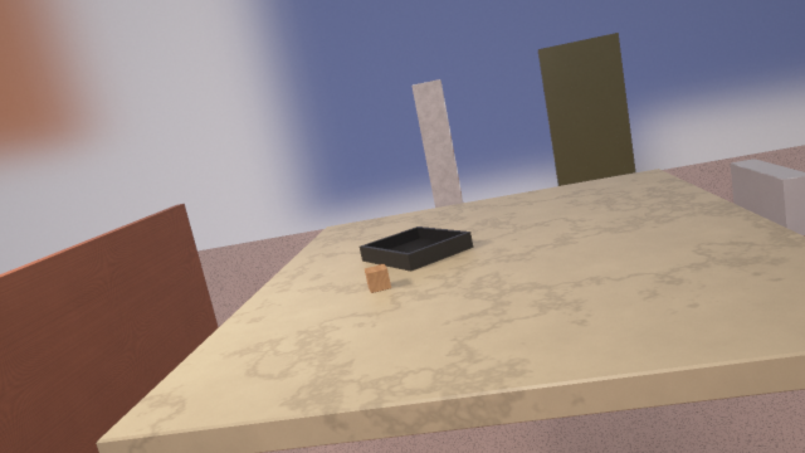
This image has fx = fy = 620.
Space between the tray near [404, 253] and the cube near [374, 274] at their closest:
2 in
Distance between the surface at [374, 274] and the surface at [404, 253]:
3 in
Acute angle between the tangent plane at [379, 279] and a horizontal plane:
90°
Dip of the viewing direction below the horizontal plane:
11°
